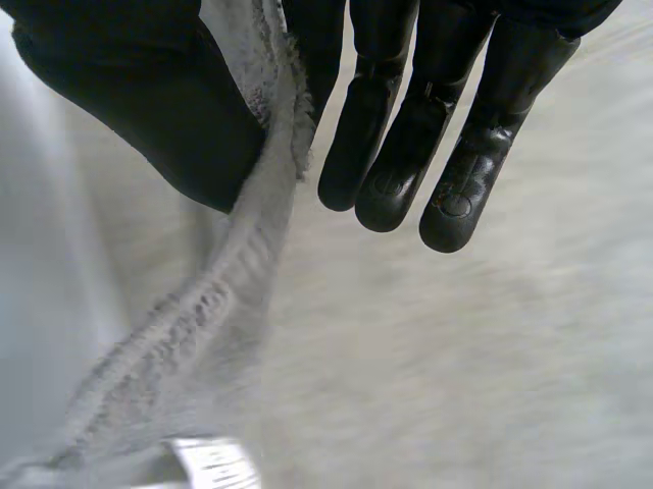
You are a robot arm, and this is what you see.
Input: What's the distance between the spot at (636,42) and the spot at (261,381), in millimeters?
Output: 803 mm
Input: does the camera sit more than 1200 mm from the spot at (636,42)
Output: nope
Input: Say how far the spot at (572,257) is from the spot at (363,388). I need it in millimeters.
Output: 360 mm
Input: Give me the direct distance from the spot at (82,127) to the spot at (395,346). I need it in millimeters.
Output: 607 mm
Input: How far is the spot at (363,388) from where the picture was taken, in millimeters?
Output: 555 mm
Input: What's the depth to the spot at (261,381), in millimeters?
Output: 562 mm
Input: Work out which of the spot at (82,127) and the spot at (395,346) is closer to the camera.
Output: the spot at (395,346)
